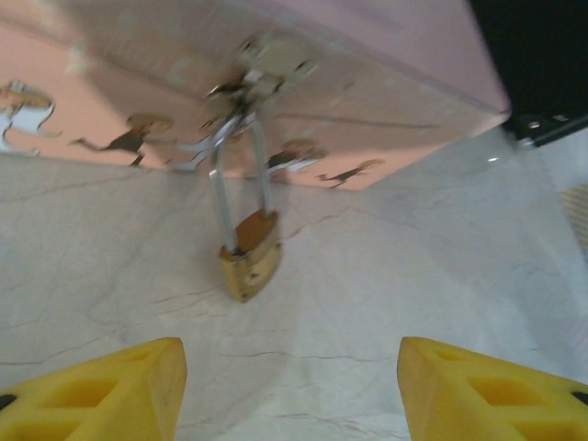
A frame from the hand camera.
Q: Say whether the padlock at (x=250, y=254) is less than 3 cm from the pincer tips. Reply YES or NO.
A: NO.
